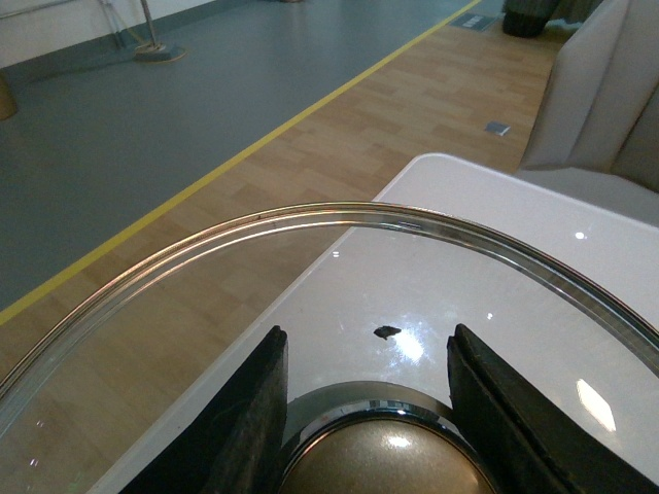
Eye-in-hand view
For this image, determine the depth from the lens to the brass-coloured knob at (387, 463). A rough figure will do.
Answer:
72 millimetres
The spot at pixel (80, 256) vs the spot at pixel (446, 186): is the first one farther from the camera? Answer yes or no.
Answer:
yes
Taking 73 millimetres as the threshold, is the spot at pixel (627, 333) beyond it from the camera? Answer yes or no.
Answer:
yes
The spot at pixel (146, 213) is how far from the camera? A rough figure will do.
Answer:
1661 millimetres
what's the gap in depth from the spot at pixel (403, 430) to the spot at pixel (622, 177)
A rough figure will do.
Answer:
1056 millimetres
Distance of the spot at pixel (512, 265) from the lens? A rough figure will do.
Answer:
164 millimetres
